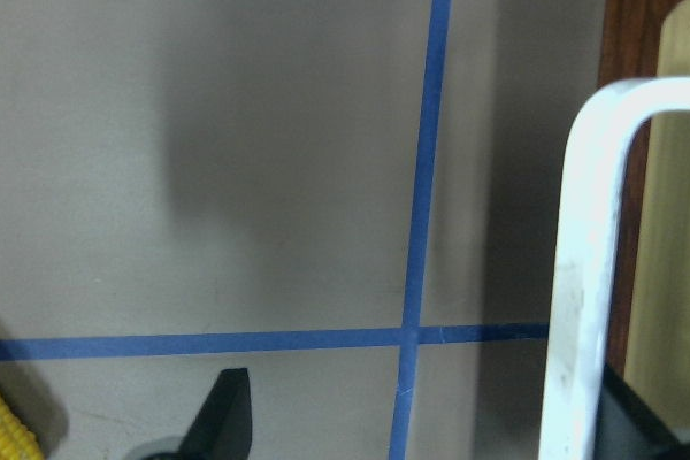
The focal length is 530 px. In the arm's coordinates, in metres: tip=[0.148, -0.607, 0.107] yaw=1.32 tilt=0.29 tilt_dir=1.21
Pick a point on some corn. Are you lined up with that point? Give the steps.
Corn: pixel (15, 442)
Where the gripper would land: (329, 270)
Offset right in the image ≈ -0.138 m
Offset up in the image ≈ -0.052 m
Image right, in the arm's axes = (cos(yaw), sin(yaw)) = (cos(1.32), sin(1.32)) = (0.248, 0.969)
Image up, in the arm's axes = (-sin(yaw), cos(yaw)) = (-0.969, 0.248)
Move = offset right · image right + offset up · image up = -0.138 · (0.248, 0.969) + (-0.052) · (-0.969, 0.248) = (0.016, -0.147) m
Goal = tip + move = (0.148, -0.607) + (0.016, -0.147) = (0.164, -0.754) m
Length of the move = √(0.016² + (-0.147)²) = 0.148 m
Lined up (within 0.02 m)? 0.148 ≥ 0.02, so no
